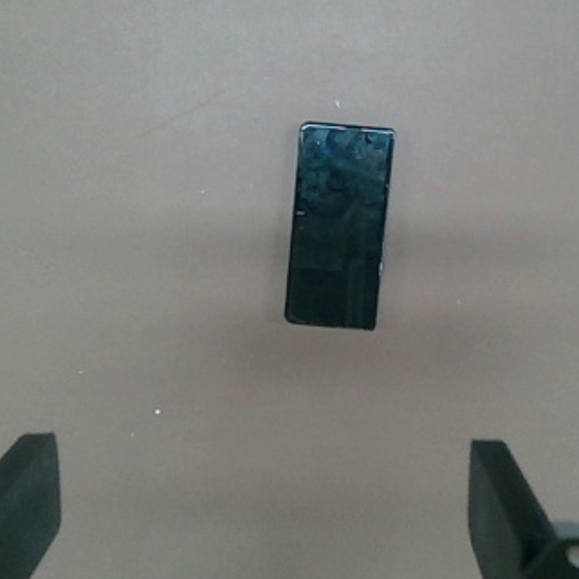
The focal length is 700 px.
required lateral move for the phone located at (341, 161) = right
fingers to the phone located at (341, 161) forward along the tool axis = 37.2 centimeters
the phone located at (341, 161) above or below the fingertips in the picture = above
